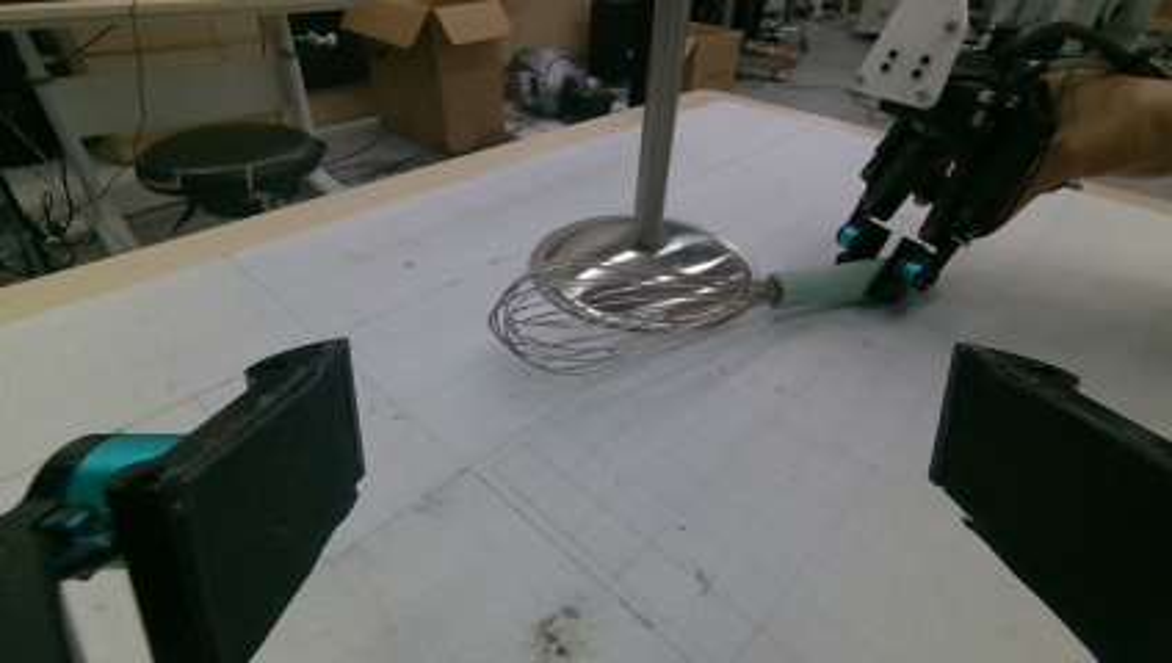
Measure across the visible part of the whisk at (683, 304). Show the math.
True size ≈ 22.9 cm
Endpoints: (490, 326), (866, 284)
Size in the image = √((866 − 490)² + (326 − 284)²) = 378 px
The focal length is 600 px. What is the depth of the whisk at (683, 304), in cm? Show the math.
Distance from the camera = focal length × true size / size in the image = 600 × 22.9 / 378 = 36.3 cm
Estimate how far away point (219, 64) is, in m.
1.697
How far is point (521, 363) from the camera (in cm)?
31.6
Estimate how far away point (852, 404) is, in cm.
29.9
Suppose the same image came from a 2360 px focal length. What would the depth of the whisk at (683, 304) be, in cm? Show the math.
Distance from the camera = focal length × true size / size in the image = 2360 × 22.9 / 378 = 143.0 cm
